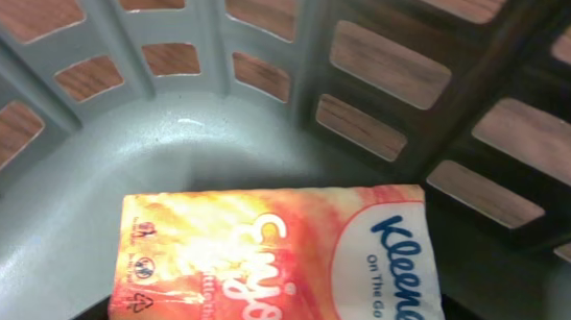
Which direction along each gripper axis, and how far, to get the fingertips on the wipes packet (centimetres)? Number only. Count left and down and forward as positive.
[0, -2, -1]
